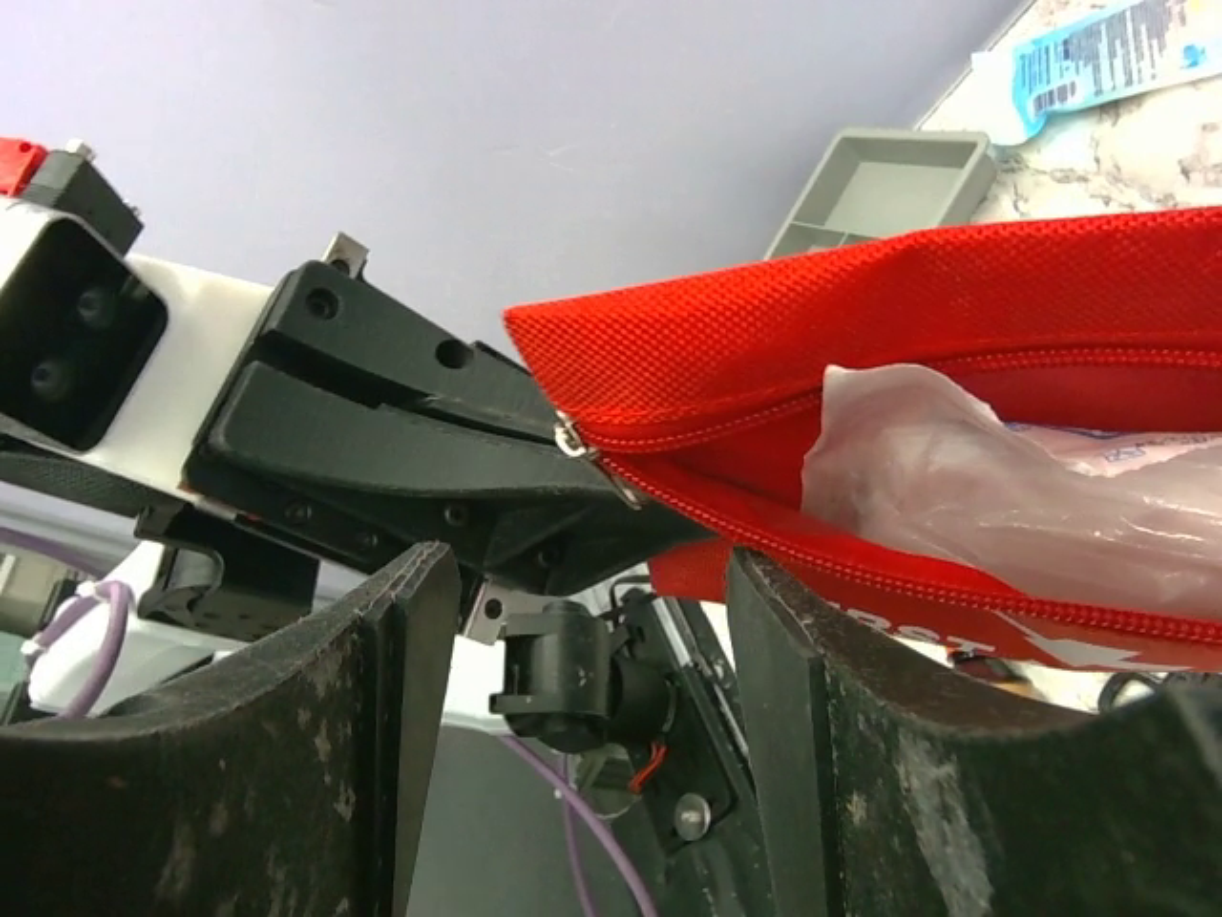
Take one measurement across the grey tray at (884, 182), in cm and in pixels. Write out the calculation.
True span ≈ 15.1 cm
Edges: (803, 195), (990, 159)
Apparent span = √((990 - 803)² + (195 - 159)²) = 190 px
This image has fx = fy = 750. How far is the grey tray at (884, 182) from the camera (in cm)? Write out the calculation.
Depth = focal length · true span / apparent span = 750 · 15.1 / 190 = 59.6 cm
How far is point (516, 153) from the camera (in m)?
0.564
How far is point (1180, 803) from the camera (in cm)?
3.2
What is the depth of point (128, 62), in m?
0.457
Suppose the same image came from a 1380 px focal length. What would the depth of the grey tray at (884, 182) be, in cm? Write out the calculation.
Depth = focal length · true span / apparent span = 1380 · 15.1 / 190 = 109.7 cm
